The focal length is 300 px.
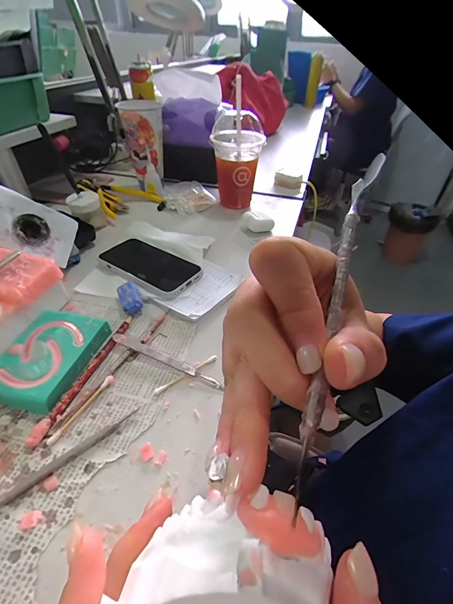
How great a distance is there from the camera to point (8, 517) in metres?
0.214

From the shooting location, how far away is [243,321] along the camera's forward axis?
0.378 ft

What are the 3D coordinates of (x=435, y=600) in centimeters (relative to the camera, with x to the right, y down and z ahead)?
(13.4, 19.2, 19.4)

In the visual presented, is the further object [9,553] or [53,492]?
[53,492]

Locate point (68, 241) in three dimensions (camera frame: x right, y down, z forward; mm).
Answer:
(-222, -84, 423)

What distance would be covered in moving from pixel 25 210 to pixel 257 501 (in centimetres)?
43.6

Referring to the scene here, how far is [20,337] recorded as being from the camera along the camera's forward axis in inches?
12.43

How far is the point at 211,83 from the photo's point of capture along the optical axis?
65.0 centimetres

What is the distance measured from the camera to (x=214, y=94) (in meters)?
0.657

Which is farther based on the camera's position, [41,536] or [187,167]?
[187,167]

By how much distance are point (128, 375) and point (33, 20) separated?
1.862 feet

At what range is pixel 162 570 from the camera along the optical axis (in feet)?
0.304

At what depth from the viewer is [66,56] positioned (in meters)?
1.168

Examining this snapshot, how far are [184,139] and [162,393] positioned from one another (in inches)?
23.69

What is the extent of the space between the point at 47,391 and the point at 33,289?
0.387 feet

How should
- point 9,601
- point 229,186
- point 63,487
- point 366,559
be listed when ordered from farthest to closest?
1. point 229,186
2. point 63,487
3. point 9,601
4. point 366,559

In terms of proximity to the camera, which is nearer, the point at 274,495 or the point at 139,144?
the point at 274,495

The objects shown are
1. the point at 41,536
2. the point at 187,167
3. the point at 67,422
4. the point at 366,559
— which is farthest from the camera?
the point at 187,167

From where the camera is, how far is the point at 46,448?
0.249 meters

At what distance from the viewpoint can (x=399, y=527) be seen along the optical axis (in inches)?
8.87

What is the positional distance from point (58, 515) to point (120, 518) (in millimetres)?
44

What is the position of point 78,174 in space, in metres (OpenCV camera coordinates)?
(-0.360, -0.311, 0.736)

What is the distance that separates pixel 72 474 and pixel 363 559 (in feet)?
0.727
